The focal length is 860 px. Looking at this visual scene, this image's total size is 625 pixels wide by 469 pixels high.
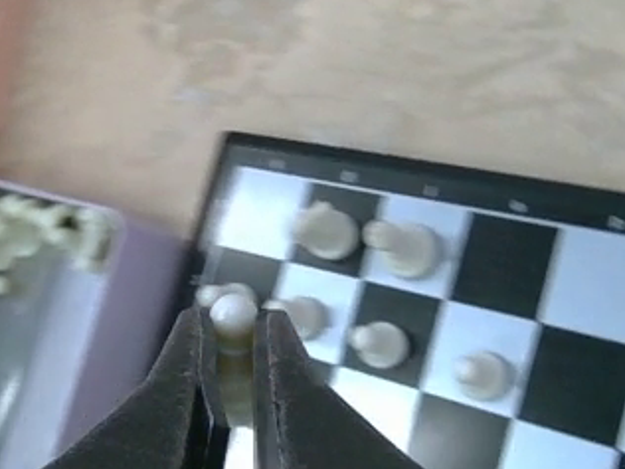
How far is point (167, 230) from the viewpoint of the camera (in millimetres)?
371

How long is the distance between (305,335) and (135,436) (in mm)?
222

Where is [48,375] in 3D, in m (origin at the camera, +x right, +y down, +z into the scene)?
(-0.119, 0.063, 0.377)

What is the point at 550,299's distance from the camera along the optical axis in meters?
0.280

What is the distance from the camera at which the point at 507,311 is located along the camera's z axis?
0.934 ft

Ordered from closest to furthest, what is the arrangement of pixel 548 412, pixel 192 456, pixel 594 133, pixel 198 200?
pixel 192 456 < pixel 548 412 < pixel 594 133 < pixel 198 200

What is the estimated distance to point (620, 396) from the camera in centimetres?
26.5

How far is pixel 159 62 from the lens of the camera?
1.302 feet

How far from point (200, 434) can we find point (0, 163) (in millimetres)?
371

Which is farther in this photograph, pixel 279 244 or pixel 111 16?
pixel 111 16

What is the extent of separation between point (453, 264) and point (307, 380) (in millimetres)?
193

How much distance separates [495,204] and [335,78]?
0.095 m

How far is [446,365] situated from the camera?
289 mm

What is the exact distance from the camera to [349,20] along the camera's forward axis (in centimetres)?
35.7

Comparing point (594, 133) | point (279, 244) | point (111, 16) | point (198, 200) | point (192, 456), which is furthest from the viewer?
point (111, 16)

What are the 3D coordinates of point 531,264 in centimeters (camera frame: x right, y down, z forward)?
(7.0, 1.0, 28.5)

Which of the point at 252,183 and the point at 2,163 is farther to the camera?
the point at 2,163

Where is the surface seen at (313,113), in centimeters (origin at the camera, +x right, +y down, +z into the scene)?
(-0.1, -4.9, 35.4)

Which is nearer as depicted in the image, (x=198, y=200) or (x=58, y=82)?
(x=198, y=200)

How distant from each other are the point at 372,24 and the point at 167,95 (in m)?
0.101

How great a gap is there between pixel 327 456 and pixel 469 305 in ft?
0.697

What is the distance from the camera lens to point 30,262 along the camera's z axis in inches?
15.63

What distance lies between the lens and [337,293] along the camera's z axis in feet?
1.022
